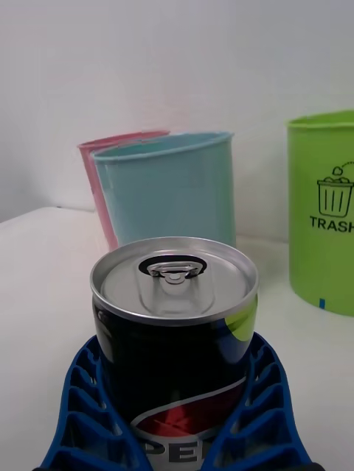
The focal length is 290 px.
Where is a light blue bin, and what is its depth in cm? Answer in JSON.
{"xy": [192, 185], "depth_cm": 28.1}
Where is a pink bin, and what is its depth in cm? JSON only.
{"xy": [85, 149], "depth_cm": 46.9}
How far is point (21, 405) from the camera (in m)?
0.30
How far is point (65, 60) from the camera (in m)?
0.69
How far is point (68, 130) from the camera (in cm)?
79.0
